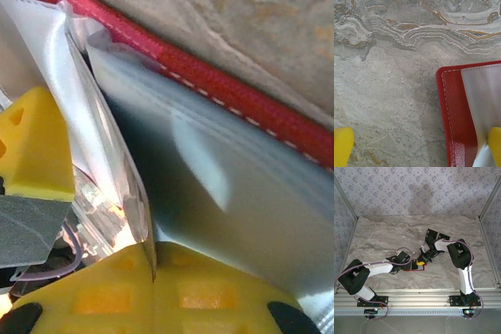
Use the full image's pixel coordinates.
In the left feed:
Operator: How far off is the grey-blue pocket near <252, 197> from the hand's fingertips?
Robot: 44 millimetres
